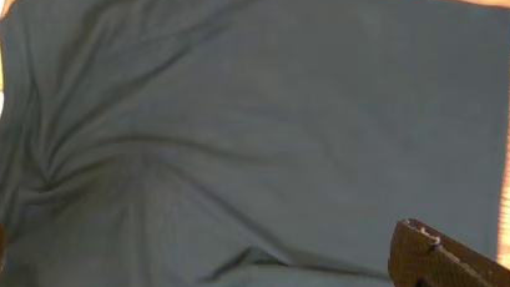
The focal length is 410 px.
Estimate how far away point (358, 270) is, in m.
0.47
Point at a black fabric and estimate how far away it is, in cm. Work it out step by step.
Pixel: (257, 96)
Endpoints: (4, 109), (505, 151)
Span in the image = √((505 − 4)² + (151 − 109)²) = 503 px
True span ≈ 60.3 cm
Depth = focal length × true span / span in the image = 410 × 60.3 / 503 = 49.2 cm
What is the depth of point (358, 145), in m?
0.48
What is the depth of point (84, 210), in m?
0.41
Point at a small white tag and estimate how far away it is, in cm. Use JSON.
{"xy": [0, 94], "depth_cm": 40.8}
